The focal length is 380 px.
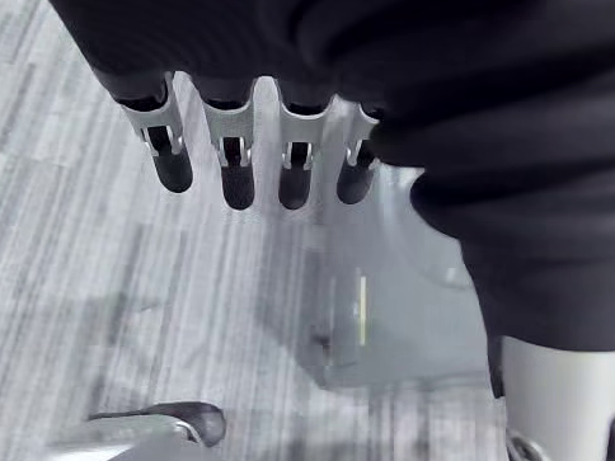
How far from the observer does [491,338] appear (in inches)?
3.27

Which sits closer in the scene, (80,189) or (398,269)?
(398,269)

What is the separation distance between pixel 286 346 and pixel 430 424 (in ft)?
0.85

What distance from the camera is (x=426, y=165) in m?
0.06

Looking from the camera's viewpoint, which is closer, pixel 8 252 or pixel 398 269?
pixel 398 269

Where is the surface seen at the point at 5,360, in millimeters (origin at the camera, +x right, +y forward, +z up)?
(-401, 506, -173)

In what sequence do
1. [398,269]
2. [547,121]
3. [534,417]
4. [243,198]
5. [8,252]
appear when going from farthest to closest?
1. [8,252]
2. [398,269]
3. [243,198]
4. [534,417]
5. [547,121]

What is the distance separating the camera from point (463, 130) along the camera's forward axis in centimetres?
5.4

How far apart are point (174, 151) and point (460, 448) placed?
64.2 cm

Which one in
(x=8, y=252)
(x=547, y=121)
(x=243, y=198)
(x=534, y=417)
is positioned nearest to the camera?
(x=547, y=121)

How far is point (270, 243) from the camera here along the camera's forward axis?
642 mm

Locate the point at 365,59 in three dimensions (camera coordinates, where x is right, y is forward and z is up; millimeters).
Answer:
(8, 56, 24)

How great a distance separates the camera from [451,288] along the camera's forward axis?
13.38 inches

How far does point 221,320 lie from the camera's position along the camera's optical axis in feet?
1.90

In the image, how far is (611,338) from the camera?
0.210 ft

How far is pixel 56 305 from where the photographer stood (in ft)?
1.78

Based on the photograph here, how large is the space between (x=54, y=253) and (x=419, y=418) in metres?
0.61

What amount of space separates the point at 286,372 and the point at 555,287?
21.82 inches

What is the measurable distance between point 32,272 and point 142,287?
15.1cm

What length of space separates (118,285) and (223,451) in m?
0.28

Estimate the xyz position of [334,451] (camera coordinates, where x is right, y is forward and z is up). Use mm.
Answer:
(40, 544, -326)

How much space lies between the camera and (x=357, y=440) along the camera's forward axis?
556mm

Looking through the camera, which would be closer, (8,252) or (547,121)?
(547,121)
